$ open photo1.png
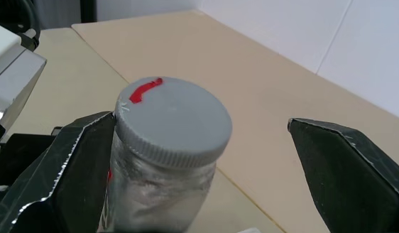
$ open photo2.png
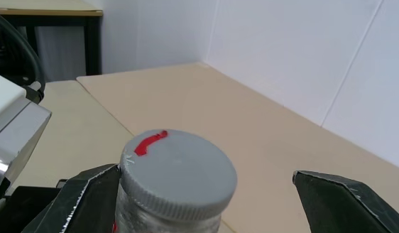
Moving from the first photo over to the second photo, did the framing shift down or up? Up.
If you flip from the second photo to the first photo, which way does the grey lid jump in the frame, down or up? Up.
